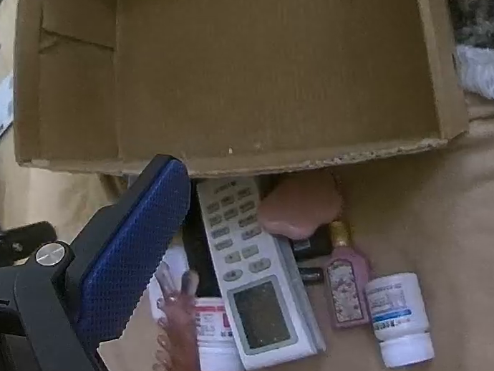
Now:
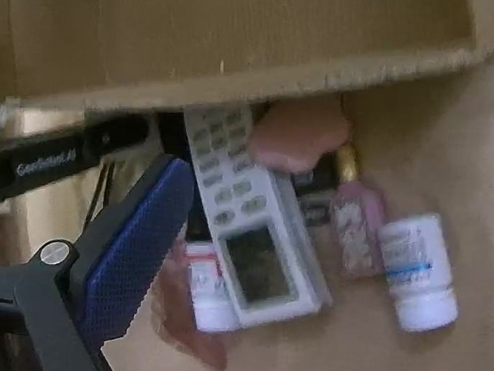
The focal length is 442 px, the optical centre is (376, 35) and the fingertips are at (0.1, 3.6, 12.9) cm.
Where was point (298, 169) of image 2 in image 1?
[298, 236]
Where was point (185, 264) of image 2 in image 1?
[194, 315]
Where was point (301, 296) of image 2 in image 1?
[300, 340]
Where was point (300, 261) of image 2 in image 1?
[299, 310]
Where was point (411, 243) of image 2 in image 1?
[393, 294]
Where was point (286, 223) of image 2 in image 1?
[287, 278]
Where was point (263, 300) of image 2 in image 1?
[265, 345]
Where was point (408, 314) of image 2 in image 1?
[392, 352]
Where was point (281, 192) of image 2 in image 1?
[282, 252]
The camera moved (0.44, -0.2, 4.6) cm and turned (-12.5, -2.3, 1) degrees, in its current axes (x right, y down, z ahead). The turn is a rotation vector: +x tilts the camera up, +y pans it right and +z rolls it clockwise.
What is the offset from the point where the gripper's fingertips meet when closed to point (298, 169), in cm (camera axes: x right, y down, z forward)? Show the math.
In image 1: (298, 236)
Lens distortion: too large to triangulate
Estimated depth ≈ 18.9 cm
Right of the camera ≈ -3.5 cm
Down from the camera ≈ 6.0 cm
Offset = (right, down, depth) - fingertips = (-3.5, 6.0, 18.9) - (0.1, 3.6, 12.9) = (-3.6, 2.4, 6.0) cm
Would the fingertips close on that exact spot? no
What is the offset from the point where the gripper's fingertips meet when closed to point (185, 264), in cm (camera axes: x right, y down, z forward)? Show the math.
In image 1: (194, 315)
Lens distortion: too large to triangulate
Estimated depth ≈ 19.1 cm
Right of the camera ≈ -9.9 cm
Down from the camera ≈ 11.9 cm
Offset = (right, down, depth) - fingertips = (-9.9, 11.9, 19.1) - (0.1, 3.6, 12.9) = (-10.0, 8.3, 6.2) cm
Would the fingertips close on that exact spot? no
